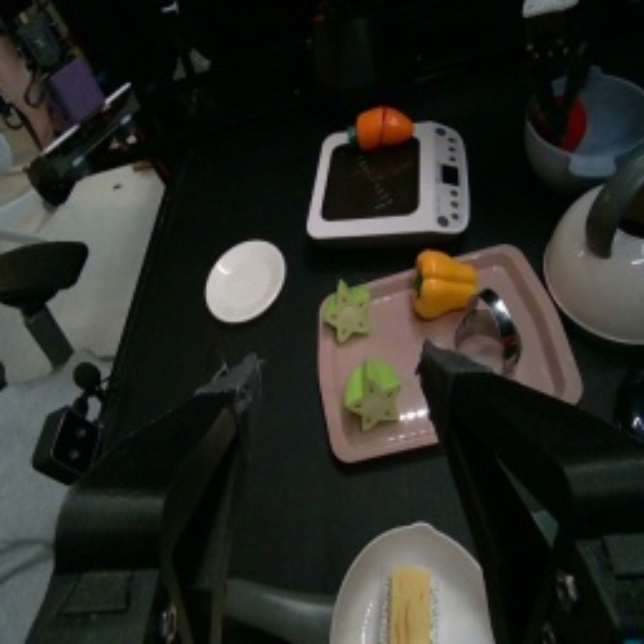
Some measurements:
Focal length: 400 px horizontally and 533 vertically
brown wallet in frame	Nope.
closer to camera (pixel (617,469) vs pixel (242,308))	pixel (617,469)
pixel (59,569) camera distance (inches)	3
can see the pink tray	Yep.
